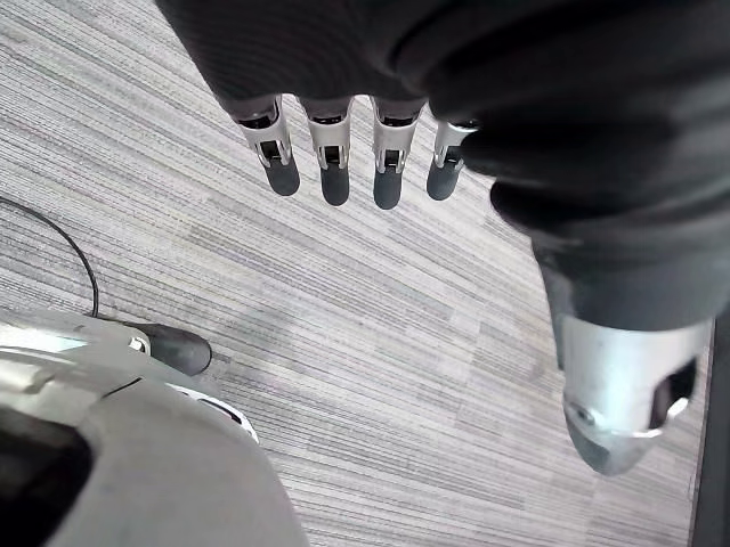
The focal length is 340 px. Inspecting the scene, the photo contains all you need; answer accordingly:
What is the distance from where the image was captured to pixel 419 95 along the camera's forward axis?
0.089 metres

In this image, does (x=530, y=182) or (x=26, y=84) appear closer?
(x=530, y=182)

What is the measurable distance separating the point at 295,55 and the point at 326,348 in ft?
1.968

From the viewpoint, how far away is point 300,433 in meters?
0.618

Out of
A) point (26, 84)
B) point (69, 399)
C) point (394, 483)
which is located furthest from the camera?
point (394, 483)

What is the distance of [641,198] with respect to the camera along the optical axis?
5.4 centimetres

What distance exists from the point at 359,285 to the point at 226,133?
1.168 ft

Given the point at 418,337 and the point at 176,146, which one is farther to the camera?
the point at 418,337

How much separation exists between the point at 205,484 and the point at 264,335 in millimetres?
479

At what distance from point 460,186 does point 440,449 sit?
577 millimetres

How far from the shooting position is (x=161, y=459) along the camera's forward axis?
0.142m

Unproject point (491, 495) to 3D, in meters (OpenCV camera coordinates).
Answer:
(0.255, 0.465, 0.764)

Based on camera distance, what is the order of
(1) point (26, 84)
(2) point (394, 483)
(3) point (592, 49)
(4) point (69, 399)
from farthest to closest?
(2) point (394, 483) → (1) point (26, 84) → (4) point (69, 399) → (3) point (592, 49)

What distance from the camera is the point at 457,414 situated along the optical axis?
748 millimetres

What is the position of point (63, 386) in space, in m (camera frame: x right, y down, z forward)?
(-0.145, 0.048, 0.161)

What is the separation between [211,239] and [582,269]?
60.3 cm

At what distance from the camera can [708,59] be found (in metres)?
0.043

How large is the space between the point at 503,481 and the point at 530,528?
0.138 metres

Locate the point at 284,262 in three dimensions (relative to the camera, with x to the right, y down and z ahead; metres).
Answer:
(-0.163, -0.038, 0.625)

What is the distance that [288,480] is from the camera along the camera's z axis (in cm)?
60.3

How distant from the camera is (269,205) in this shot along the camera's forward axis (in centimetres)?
62.1

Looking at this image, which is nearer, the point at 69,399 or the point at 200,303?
the point at 69,399

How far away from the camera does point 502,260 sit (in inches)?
32.59
